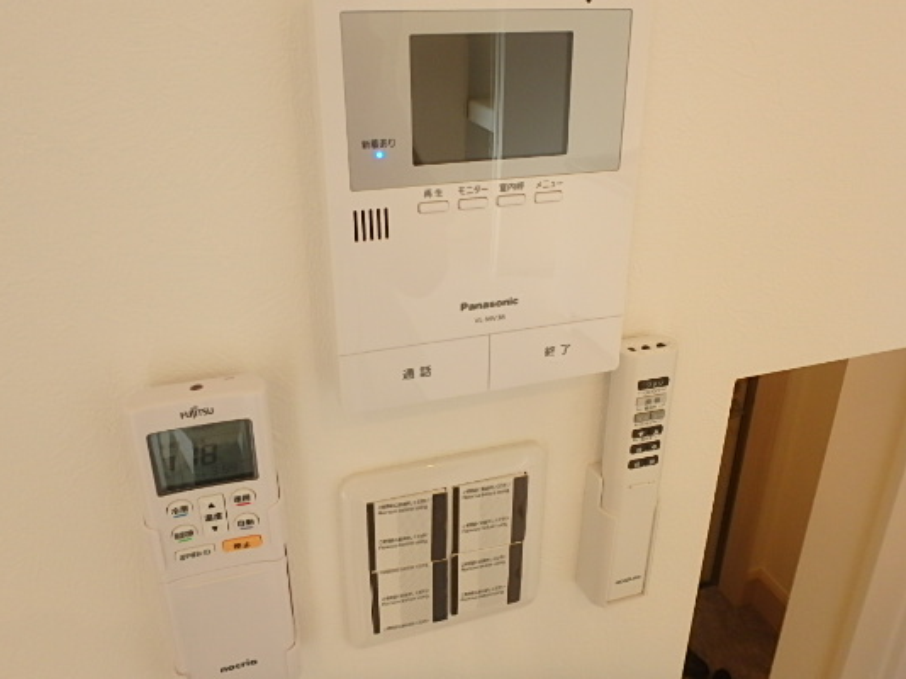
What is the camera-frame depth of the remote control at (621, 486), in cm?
38.3
